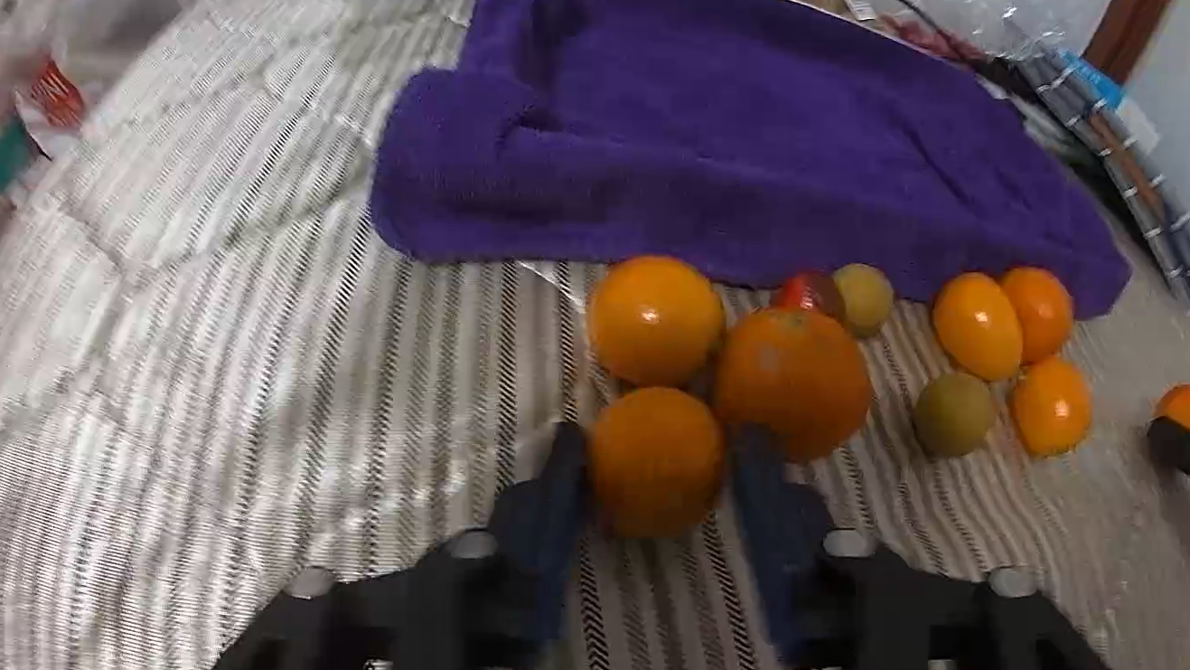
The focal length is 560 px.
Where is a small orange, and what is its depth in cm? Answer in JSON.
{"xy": [655, 447], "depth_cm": 10.8}
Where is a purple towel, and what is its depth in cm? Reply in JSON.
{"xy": [620, 108], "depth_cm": 22.3}
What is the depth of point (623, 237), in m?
0.162
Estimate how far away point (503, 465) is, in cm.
12.1
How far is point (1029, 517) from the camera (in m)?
0.148
